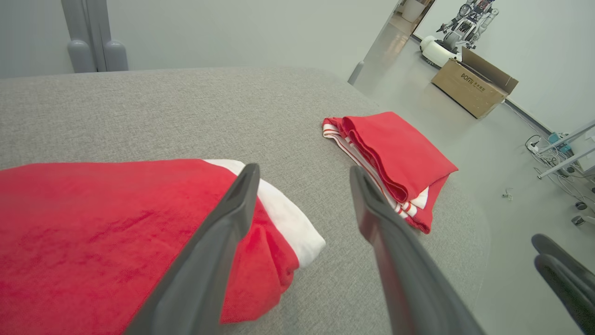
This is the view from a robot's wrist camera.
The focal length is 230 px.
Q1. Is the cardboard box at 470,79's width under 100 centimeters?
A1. Yep

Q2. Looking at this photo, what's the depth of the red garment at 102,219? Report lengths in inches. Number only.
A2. 4.1

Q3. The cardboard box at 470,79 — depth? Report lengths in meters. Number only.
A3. 1.935

